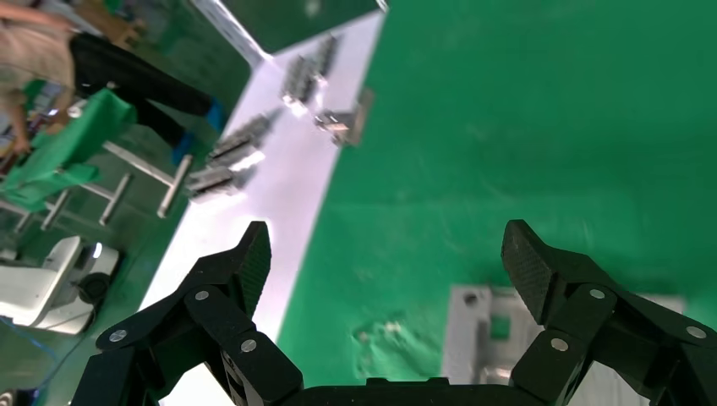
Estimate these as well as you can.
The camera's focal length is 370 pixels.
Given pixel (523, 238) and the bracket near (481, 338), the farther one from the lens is the bracket near (481, 338).
